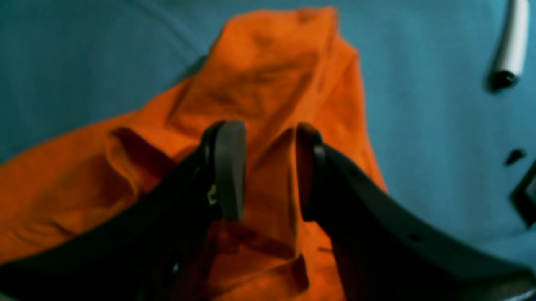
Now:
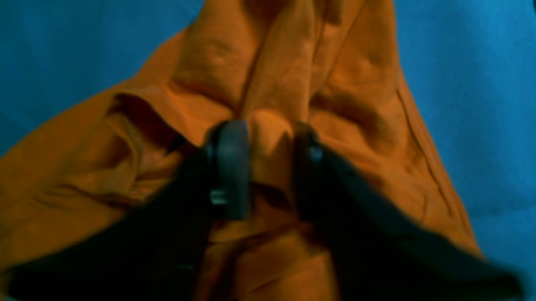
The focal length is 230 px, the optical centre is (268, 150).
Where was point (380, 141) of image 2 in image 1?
hidden
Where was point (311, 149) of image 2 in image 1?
on the gripper
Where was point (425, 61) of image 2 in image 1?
[382, 131]
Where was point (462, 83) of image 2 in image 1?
[407, 151]
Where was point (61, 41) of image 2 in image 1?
[50, 69]
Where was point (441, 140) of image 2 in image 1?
[391, 194]
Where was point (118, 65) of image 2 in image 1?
[113, 101]
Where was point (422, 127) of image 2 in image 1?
[378, 183]
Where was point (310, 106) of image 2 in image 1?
[297, 163]
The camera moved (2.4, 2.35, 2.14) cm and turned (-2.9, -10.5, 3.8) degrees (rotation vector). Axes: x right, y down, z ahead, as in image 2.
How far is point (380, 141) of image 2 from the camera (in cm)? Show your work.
In image 1: hidden, so can't triangulate
Depth by eye ≈ 12.1 cm
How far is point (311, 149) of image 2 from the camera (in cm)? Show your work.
In image 1: it moves with the camera, so can't triangulate
Depth by eye ≈ 8.6 cm
